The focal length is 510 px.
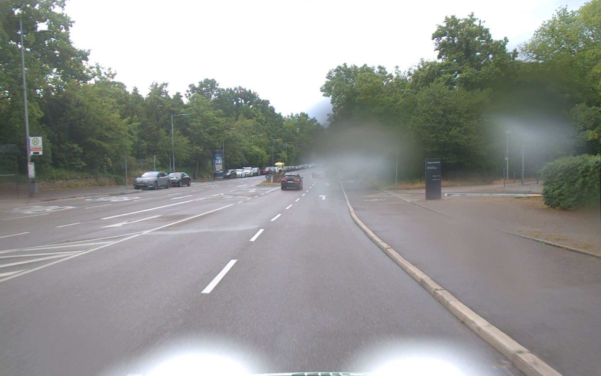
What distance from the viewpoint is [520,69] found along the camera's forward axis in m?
41.5

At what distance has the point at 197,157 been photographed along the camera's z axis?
7608cm

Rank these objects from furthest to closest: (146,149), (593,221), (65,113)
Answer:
1. (146,149)
2. (65,113)
3. (593,221)

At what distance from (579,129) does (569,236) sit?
1128 cm

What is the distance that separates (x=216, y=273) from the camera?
8.47 meters

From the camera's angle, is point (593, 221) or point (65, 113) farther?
point (65, 113)

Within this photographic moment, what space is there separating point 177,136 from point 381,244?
194 feet

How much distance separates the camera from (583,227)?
1281cm

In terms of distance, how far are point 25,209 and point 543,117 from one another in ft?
75.6

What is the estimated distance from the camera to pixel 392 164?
152 feet

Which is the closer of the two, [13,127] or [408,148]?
[13,127]

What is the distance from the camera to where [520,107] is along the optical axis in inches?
1620

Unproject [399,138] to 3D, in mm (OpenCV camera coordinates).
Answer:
(8246, -3881, 44230)

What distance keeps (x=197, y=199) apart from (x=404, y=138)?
19.3m

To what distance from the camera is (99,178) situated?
4762 centimetres

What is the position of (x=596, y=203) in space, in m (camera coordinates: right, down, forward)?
(9.34, 0.58, 16.22)

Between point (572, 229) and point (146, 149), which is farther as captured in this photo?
point (146, 149)

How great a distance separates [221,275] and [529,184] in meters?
34.2

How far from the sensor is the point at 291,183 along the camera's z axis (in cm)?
4493

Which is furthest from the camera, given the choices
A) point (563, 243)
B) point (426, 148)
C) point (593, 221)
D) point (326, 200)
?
point (426, 148)

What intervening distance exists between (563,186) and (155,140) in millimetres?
55029

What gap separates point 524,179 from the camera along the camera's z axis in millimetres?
41034

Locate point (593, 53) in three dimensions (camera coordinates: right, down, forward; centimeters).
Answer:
(839, -366, 1475)
